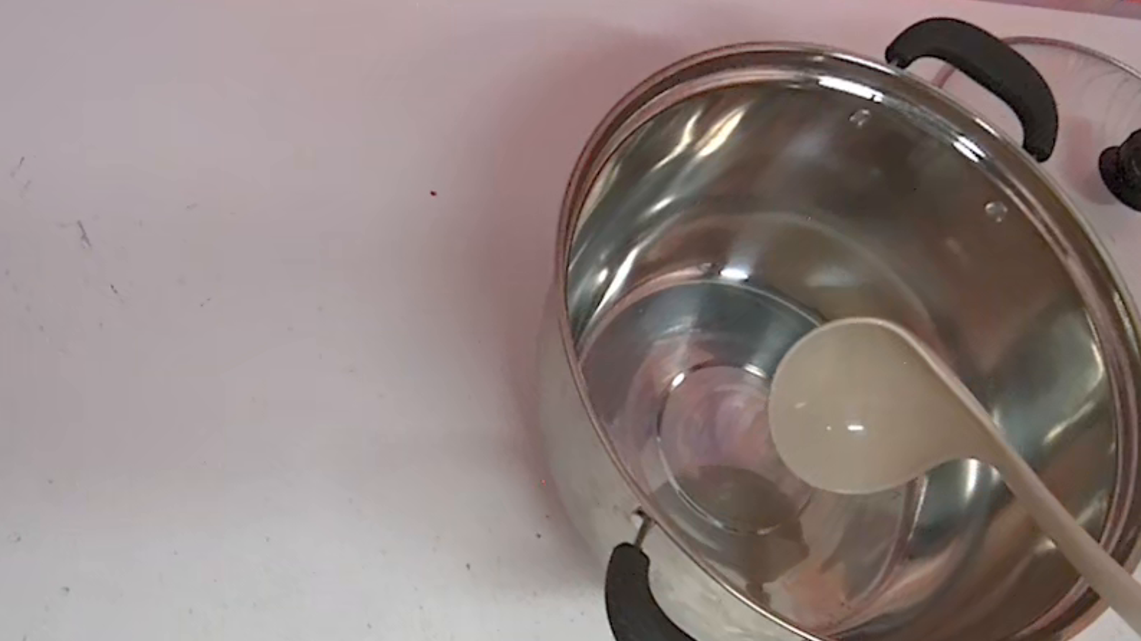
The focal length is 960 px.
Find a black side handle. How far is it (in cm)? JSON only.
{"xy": [936, 40], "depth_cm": 44.7}
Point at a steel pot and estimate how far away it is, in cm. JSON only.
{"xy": [792, 190], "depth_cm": 46.9}
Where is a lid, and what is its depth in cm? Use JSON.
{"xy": [1137, 165], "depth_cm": 57.3}
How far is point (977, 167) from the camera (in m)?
0.44
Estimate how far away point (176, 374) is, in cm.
43.1
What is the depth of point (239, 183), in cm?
47.7
